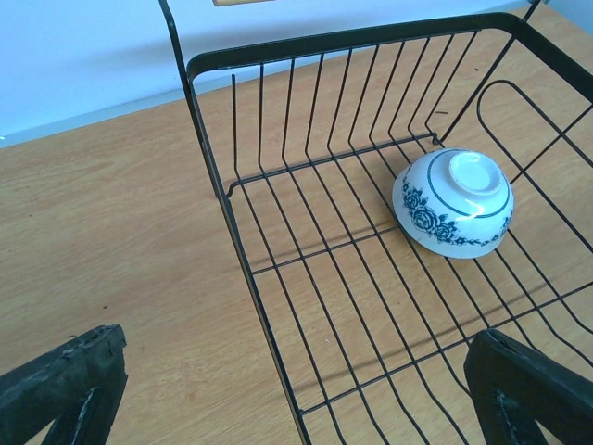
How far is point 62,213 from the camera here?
1.175ft

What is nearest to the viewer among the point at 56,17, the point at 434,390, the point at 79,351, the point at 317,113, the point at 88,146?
the point at 79,351

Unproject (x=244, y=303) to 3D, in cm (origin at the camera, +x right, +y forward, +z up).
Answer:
(-4.4, 32.6, -7.5)

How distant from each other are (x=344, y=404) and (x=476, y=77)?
484 millimetres

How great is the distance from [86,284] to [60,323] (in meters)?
0.037

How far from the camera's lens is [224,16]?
16.95 inches

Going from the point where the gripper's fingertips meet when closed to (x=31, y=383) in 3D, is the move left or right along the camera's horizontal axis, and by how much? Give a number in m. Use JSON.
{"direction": "left", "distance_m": 0.047}

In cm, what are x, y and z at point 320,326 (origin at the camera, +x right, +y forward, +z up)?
(2.4, 32.0, -9.4)

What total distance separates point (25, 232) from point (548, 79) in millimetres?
703

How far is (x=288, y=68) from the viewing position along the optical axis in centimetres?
50.2

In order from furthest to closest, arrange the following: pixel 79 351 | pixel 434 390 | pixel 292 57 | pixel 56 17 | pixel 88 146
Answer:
pixel 88 146, pixel 56 17, pixel 434 390, pixel 292 57, pixel 79 351

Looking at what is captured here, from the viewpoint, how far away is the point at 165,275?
33.4cm

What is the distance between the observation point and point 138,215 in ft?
1.193

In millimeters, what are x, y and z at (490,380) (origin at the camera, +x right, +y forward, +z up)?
(45, 83, -37)

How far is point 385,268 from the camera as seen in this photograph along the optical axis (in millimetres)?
354

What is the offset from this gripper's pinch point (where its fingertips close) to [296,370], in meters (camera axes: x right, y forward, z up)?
(0.002, 0.205, -0.091)

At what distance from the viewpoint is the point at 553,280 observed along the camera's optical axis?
0.363 metres

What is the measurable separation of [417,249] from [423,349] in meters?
0.099

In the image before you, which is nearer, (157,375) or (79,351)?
(79,351)

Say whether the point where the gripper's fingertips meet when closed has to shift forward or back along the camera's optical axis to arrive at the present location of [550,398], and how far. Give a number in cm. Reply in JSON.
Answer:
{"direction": "back", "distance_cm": 3.1}

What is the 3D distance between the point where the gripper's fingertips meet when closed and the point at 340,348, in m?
0.233

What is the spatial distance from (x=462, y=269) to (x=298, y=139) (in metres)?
0.230

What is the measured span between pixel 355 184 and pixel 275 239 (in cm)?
11.4

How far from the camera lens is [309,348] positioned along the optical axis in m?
0.310

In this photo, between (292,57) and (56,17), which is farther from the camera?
(56,17)

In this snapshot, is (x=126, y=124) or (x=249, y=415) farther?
(x=126, y=124)

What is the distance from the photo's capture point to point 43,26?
1.151 ft
